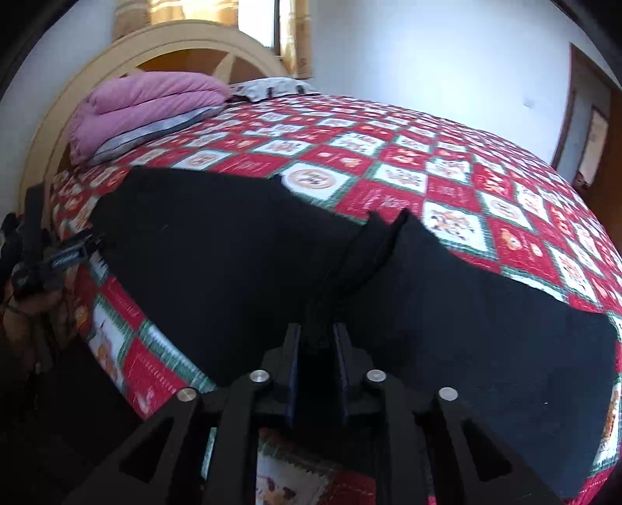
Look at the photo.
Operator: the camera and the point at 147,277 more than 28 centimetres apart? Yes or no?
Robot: No
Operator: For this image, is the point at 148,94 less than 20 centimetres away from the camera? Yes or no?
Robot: No
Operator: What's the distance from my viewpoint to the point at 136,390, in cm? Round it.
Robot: 12 centimetres
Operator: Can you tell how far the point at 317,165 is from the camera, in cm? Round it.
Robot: 29 centimetres
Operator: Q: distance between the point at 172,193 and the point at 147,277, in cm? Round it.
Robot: 10 centimetres
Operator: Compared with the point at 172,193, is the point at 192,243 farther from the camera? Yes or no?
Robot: No
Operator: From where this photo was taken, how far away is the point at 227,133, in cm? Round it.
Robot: 41 centimetres
